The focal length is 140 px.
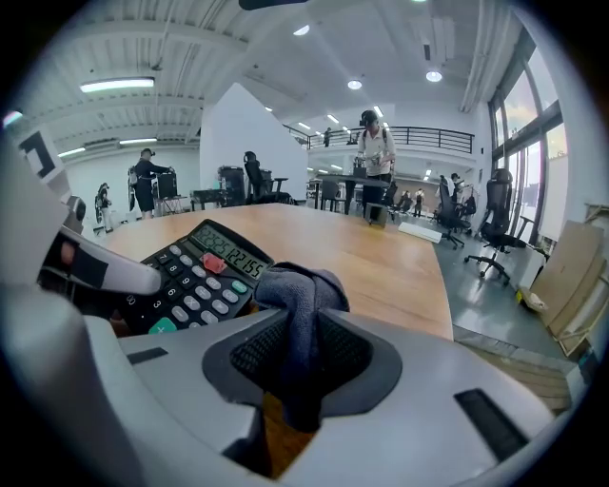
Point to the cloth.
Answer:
(295, 290)

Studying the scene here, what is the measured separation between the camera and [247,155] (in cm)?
185.8

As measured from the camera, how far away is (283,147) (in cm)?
403.7

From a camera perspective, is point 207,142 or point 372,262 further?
point 207,142

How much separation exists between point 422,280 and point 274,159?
4.486 meters

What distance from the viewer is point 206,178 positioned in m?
2.467

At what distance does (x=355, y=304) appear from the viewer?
164 millimetres

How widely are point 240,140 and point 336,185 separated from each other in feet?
8.161

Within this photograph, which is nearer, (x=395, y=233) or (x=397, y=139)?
(x=395, y=233)

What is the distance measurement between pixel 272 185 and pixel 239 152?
115.4cm

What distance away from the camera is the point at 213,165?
8.159 ft

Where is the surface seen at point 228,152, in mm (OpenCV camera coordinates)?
(-1666, -1934, 2655)

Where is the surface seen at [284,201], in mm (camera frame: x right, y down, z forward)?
(-374, -747, 2652)

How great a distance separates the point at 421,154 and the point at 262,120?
17.437 feet

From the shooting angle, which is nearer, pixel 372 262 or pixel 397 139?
pixel 372 262

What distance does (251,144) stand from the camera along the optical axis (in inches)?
120.61

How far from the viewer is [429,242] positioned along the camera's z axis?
1.363 ft

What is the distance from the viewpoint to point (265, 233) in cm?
40.1
